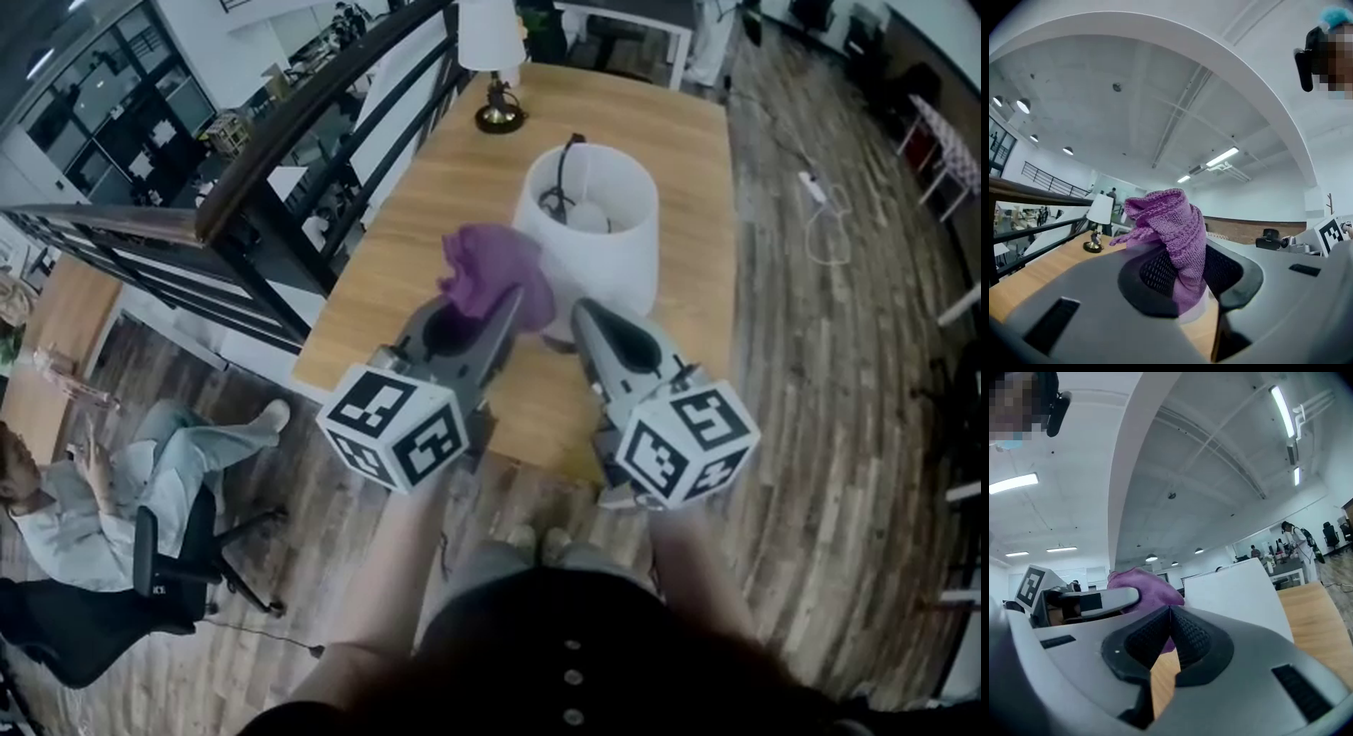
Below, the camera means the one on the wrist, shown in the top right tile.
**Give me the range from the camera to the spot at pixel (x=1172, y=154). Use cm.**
The spot at pixel (x=1172, y=154) sits about 464.9cm away.

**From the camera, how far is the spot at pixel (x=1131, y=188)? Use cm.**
The camera is 640.0cm from the spot at pixel (x=1131, y=188).

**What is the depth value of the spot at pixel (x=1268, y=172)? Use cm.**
Roughly 254.1cm.

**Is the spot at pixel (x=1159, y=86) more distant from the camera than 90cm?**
yep

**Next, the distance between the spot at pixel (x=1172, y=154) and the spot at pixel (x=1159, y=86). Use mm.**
About 2805mm.

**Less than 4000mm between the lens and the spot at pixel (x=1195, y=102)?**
yep

